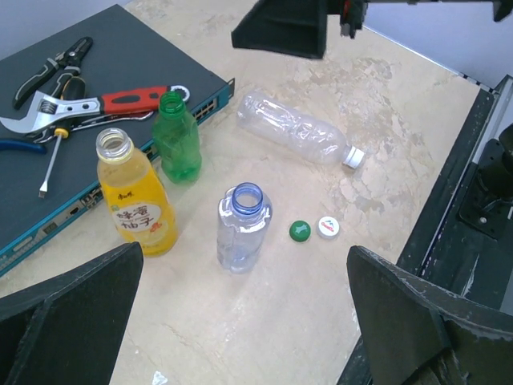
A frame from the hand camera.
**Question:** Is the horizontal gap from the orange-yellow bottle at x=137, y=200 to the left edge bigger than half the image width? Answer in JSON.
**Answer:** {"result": "no"}

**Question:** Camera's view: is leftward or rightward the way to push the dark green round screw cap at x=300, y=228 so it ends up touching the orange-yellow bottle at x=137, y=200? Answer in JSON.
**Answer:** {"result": "leftward"}

